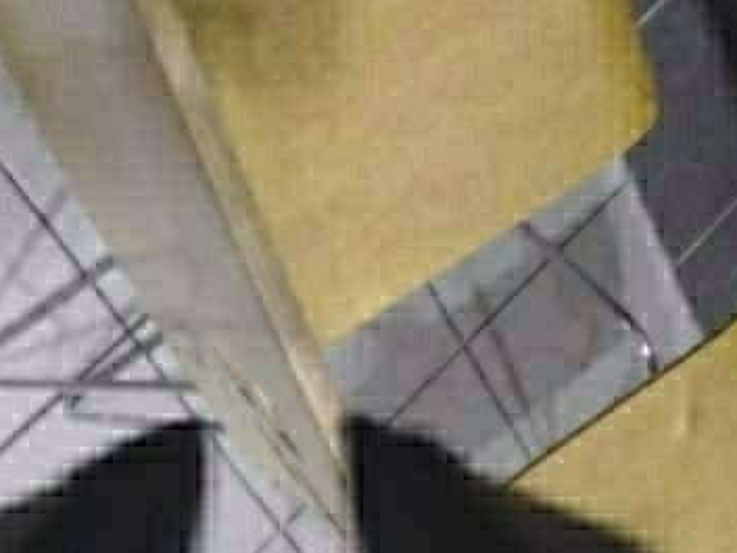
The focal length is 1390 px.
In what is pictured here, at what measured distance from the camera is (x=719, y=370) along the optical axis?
101.1 cm

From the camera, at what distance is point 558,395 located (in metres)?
1.515

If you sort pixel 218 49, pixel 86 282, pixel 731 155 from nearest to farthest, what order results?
pixel 218 49, pixel 86 282, pixel 731 155

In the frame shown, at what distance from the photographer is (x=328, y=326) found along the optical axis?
856mm

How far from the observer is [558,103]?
2.991 feet

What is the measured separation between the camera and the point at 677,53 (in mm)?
1527

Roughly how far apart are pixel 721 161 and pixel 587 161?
2.308ft

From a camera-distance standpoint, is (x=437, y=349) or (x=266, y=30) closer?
(x=266, y=30)

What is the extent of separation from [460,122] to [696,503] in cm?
37.9

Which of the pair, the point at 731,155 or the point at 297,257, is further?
the point at 731,155

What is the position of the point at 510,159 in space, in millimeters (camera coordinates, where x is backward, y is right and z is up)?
(-903, 90, 74)

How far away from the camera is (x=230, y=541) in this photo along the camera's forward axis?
4.256ft

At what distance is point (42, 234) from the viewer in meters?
1.134

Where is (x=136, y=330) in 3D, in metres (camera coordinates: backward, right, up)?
(-1.200, -0.202, -0.047)

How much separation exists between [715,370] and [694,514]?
0.126 meters

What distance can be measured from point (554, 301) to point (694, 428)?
1.532 feet

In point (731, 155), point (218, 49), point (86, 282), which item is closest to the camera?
point (218, 49)

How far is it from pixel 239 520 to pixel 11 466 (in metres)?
0.241

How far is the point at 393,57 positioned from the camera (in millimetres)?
841

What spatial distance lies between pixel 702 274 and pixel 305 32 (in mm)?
914

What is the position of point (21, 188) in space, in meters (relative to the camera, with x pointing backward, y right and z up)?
(-1.115, -0.280, 0.071)

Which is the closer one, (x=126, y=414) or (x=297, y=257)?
(x=297, y=257)

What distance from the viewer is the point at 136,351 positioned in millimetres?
1200
